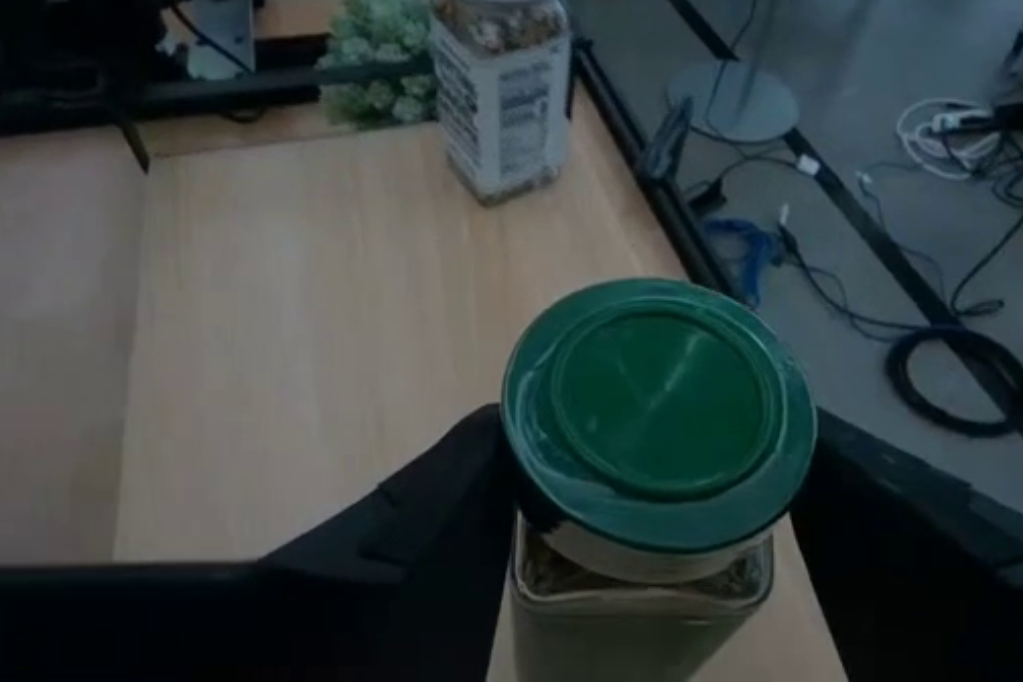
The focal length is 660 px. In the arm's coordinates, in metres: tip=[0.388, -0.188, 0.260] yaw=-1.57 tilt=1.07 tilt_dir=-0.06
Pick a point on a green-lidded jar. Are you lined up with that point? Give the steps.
Green-lidded jar: at (654, 439)
Where the gripper would land if it went straight down: (650, 430)
Offset right in the picture ≈ -0.003 m
Offset up in the picture ≈ -0.012 m
Picture right, in the arm's axes = (cos(yaw), sin(yaw)) = (cos(-1.57), sin(-1.57)) = (0.001, -1.000)
Picture up, in the arm's axes = (-sin(yaw), cos(yaw)) = (1.000, 0.001)
Move = offset right · picture right + offset up · picture up = -0.003 · (0.001, -1.000) + (-0.012) · (1.000, 0.001) = (-0.012, 0.003) m
Target = tip + move = (0.388, -0.188) + (-0.012, 0.003) = (0.376, -0.185) m
Length of the move = √((-0.012)² + 0.003²) = 0.012 m
Lined up (within 0.02 m)? 0.012 < 0.02, so yes
